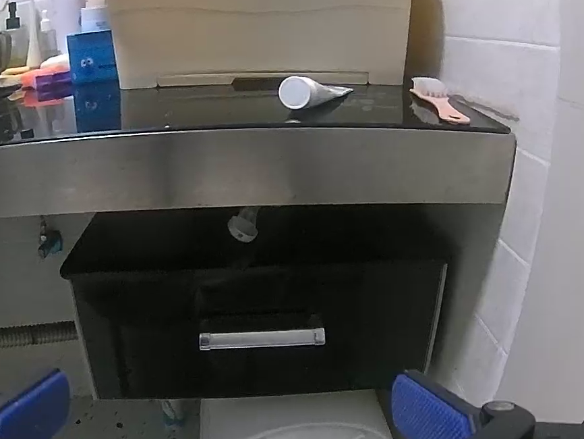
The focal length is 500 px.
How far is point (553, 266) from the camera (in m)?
0.376
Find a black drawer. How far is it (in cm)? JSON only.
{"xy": [255, 306], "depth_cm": 58.6}
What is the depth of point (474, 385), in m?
0.529
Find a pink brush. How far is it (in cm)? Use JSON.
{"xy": [438, 98], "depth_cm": 50.7}
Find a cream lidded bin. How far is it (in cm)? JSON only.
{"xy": [255, 21], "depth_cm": 58.5}
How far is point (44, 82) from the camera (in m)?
0.720
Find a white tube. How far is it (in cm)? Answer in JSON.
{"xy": [305, 92], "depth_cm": 44.3}
